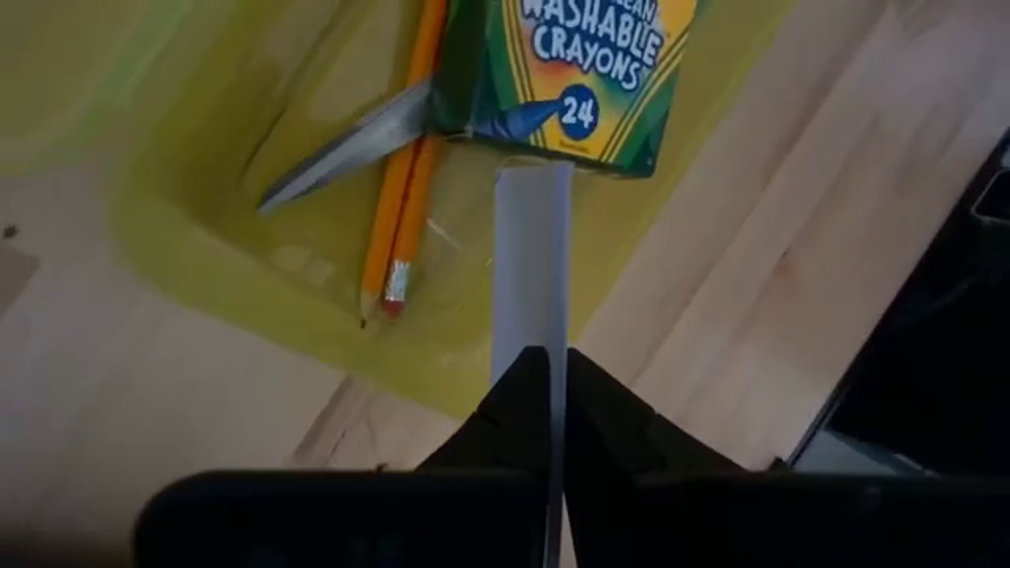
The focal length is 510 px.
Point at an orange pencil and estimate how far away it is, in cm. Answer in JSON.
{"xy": [422, 54], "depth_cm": 15.7}
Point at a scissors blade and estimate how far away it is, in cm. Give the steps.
Location: (390, 127)
Opposite edges: (260, 212), (428, 102)
Apparent size = sqrt((428 - 260)^2 + (212 - 102)^2) = 201 px
True size: about 6.1 cm
Distance = focal length * true size / apparent size = 510 * 6.1 / 201 = 15.5 cm
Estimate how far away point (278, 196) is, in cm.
15.0
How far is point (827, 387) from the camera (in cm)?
37.6
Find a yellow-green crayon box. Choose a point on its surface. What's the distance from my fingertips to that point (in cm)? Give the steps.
Where the fingertips would meet: at (556, 378), depth: about 11.0 cm
Yellow-green crayon box: at (556, 78), depth: about 14.7 cm
Forward = object depth - fingertip depth = 14.7 - 11.0 = 3.7 cm
Right of the fingertips: about 0.4 cm
Down from the fingertips: about -8.0 cm
Distance = sqrt(forward^2 + right^2 + down^2) = sqrt(3.7^2 + 0.4^2 + (-8.0)^2) = 8.8 cm
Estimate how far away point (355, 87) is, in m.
0.15
